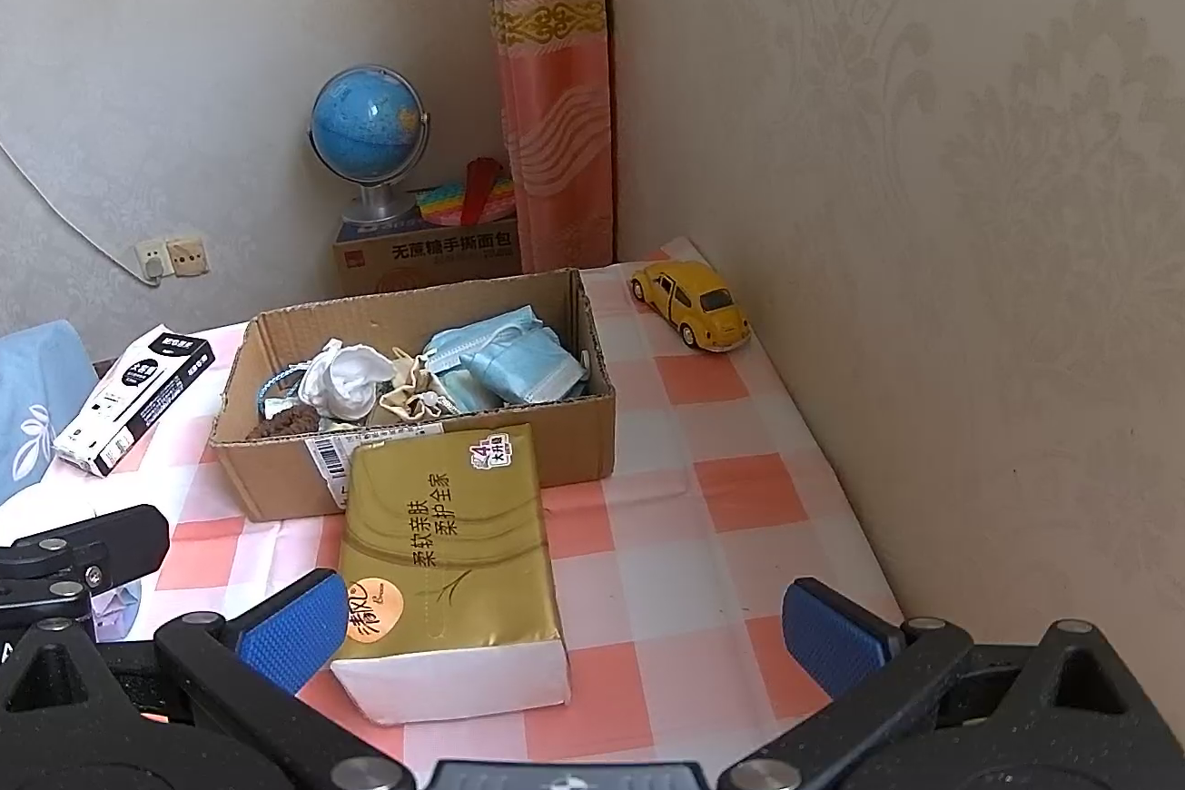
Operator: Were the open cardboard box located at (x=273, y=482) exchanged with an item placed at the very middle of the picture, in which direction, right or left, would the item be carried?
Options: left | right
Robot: left
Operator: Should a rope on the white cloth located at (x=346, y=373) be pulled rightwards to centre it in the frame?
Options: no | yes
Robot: yes
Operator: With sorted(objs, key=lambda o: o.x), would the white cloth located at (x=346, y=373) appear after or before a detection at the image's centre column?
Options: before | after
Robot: before
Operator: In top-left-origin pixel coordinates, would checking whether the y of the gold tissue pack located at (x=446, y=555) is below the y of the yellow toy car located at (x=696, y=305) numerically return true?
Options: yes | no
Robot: no
